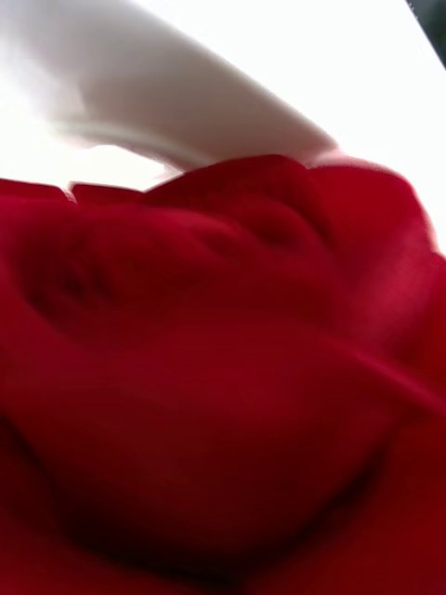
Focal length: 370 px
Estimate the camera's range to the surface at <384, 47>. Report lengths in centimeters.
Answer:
Measured from the camera, the surface at <384, 47> is 24.1cm away.
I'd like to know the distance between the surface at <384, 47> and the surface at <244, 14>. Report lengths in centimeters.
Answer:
The surface at <384, 47> and the surface at <244, 14> sit about 12.8cm from each other.
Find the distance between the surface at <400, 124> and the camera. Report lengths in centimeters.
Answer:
Along the camera's viewing axis, the surface at <400, 124> is 27.4cm out.
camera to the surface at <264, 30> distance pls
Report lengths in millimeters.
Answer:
Measured from the camera, the surface at <264, 30> is 176mm away.
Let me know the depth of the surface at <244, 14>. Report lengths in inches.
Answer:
The range from the camera to the surface at <244, 14> is 6.6in.
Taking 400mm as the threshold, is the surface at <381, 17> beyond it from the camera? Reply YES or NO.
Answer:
NO
